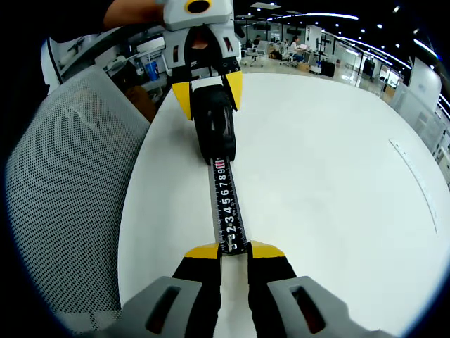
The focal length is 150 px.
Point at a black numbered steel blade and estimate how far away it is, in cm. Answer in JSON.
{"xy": [232, 232], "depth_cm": 12.7}
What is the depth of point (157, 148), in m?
0.225
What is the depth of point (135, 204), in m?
0.160
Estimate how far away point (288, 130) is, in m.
0.233
